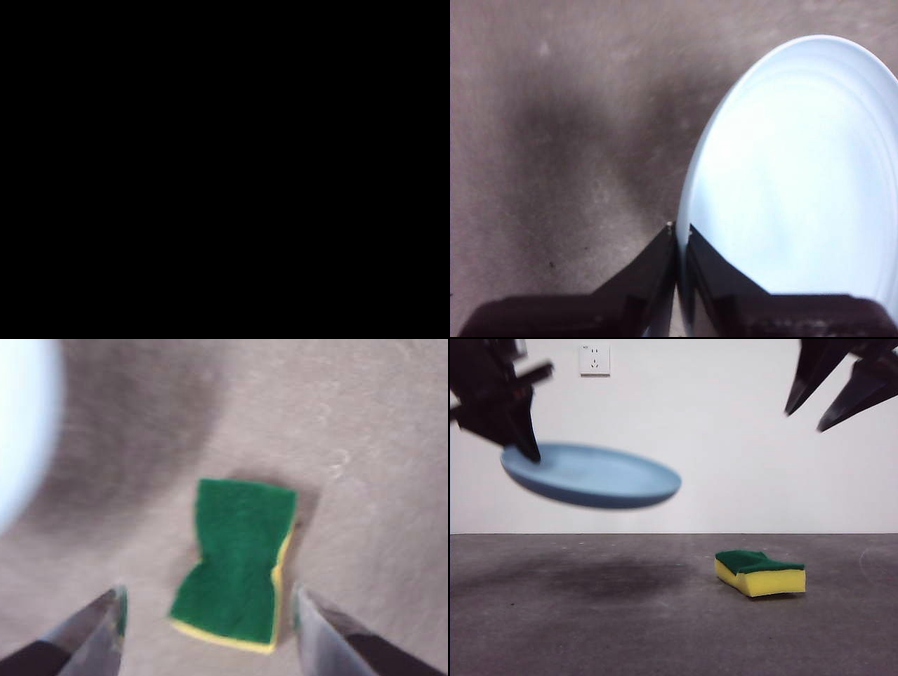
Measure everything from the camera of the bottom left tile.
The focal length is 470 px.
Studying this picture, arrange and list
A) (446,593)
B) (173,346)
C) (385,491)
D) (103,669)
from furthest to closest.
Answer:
1. (173,346)
2. (385,491)
3. (446,593)
4. (103,669)

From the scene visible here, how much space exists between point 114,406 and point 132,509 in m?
0.092

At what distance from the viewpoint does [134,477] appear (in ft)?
1.192

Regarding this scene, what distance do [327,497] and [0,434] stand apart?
0.217 meters

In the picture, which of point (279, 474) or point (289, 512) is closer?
point (289, 512)

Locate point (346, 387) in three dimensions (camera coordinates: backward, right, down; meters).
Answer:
(-0.348, 0.090, -0.087)

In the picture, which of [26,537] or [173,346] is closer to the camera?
[26,537]

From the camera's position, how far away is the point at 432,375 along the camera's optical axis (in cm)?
33.6

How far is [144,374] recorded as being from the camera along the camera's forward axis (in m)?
0.390

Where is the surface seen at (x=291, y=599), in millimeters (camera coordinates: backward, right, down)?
(-313, 44, 61)

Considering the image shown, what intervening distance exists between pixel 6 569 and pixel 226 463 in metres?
0.189

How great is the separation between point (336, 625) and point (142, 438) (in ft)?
0.958

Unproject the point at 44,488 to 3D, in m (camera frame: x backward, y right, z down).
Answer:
(-0.377, -0.144, -0.015)

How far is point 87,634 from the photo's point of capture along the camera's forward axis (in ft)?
0.320

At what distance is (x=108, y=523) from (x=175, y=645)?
0.343ft

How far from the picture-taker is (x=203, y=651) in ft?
1.036

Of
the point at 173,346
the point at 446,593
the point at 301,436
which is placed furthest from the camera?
the point at 173,346

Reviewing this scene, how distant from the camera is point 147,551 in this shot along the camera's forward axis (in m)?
0.344

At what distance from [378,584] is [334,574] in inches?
1.08

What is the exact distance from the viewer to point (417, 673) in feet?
0.286

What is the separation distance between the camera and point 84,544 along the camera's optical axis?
35.6 cm

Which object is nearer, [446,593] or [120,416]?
[446,593]

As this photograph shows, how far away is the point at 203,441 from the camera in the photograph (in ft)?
1.182
